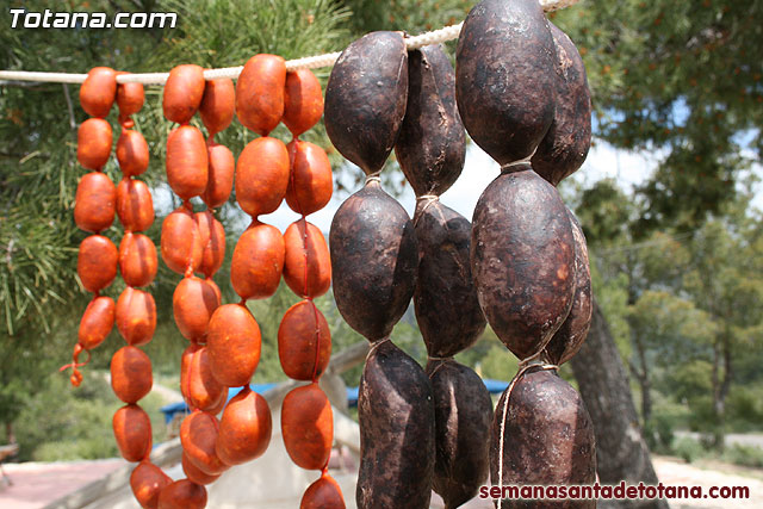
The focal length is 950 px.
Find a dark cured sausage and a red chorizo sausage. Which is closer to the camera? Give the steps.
Dark cured sausage: at (523, 260), depth ≈ 56.2 cm
Red chorizo sausage: at (308, 427), depth ≈ 69.6 cm
Depths: 56.2 < 69.6
Closer: dark cured sausage
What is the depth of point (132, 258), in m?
0.880
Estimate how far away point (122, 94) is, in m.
0.915
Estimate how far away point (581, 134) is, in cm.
65.4
